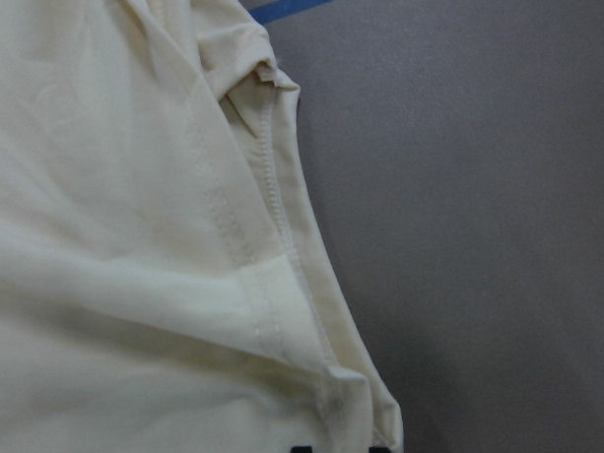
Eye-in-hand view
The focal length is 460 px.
**Give me the direct distance from the spot at pixel (99, 279) to the spot at pixel (149, 336). Answer in cm.**
~2.9 centimetres

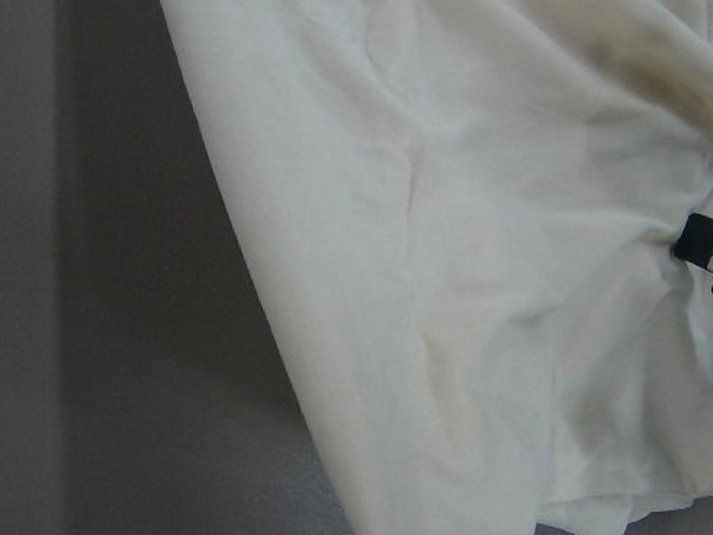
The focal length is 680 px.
**Give me the direct distance from the spot at pixel (2, 311) to the spot at pixel (410, 528). Answer in cm.**
~14.4 centimetres

